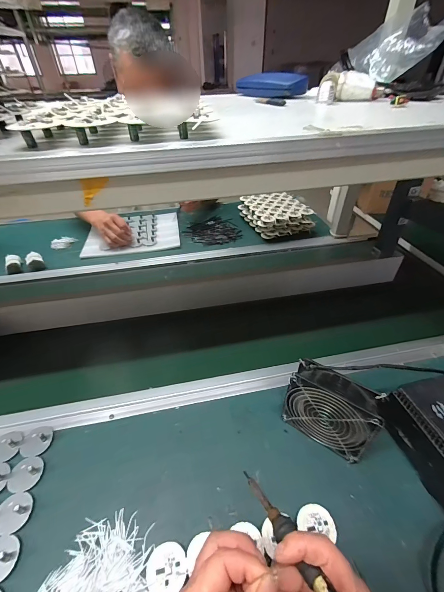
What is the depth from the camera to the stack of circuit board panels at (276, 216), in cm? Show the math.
Opposite edges: (243, 219), (314, 211)
Actual span parallel to the image plane: about 24.8 cm
Span in pixels = sqrt((314 - 243)^2 + (219 - 211)^2) = 71 px
Focal length: about 270 px
Distance = focal length * actual span / span in pixels = 270 * 24.8 / 71 = 94.3 cm
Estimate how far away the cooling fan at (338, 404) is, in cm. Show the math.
Opposite edges: (290, 377), (378, 432)
Actual span parallel to the image plane: about 15.1 cm
Span in pixels = sqrt((378 - 290)^2 + (432 - 377)^2) = 104 px
Distance = focal length * actual span / span in pixels = 270 * 15.1 / 104 = 39.2 cm
